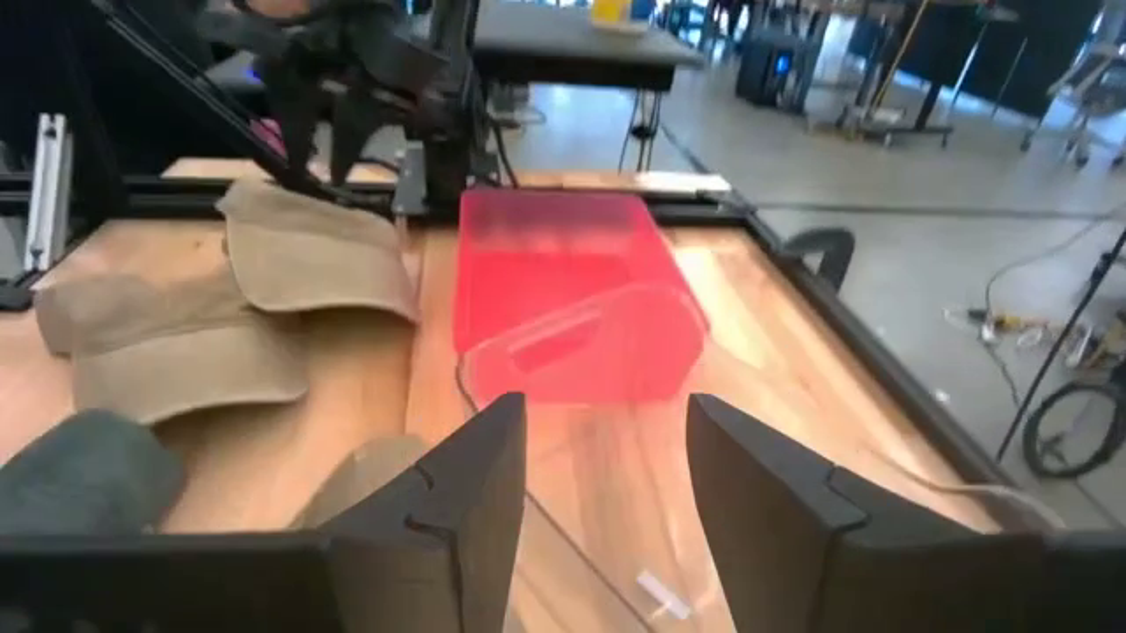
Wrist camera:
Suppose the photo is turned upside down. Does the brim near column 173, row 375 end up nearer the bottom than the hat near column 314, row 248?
No
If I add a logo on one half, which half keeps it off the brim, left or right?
Right
